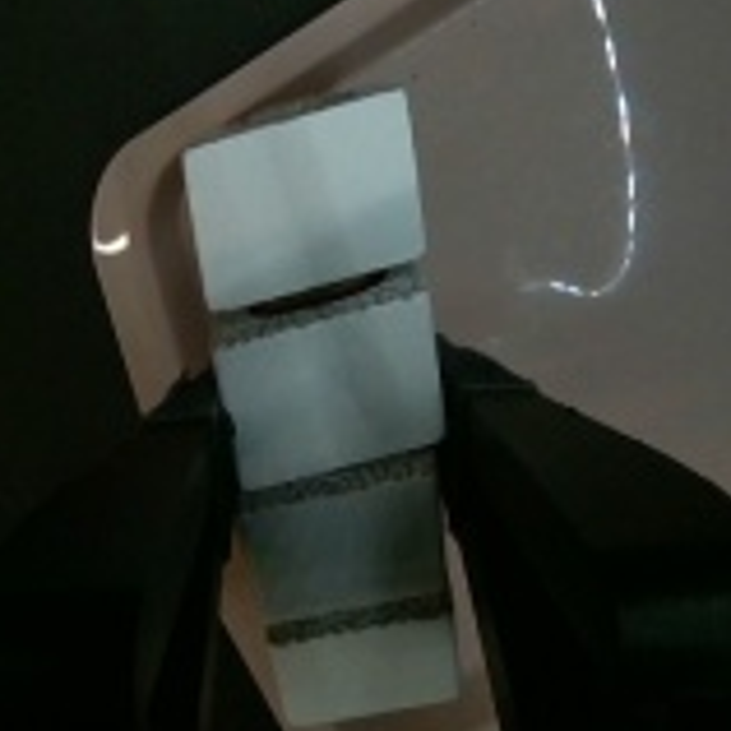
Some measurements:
(1) What's the camera's distance to the board at column 650, row 168 (centimetres)?
Solution: 17.4
(2) Is the surface at column 117, row 293 farther from the camera than the surface at column 520, row 247? (Y/N)
Solution: N
(3) Checking: how far is the surface at column 525, row 303 from the board at column 650, row 168 (centimetres)?
Solution: 3.7
(4) Is the surface at column 173, row 326 less than 35 centimetres from the camera? (Y/N)
Solution: Y
(5) Estimate the camera's range to the surface at column 478, row 201. Give it in centimetres.
Solution: 16.9
(6) What is the Euclidean distance between the surface at column 117, row 293 and the surface at column 173, row 326 (centimetres)?
Solution: 1.3
(7) Along the viewing direction, how far away is the surface at column 113, row 386 (centimetres)?
Solution: 16.5
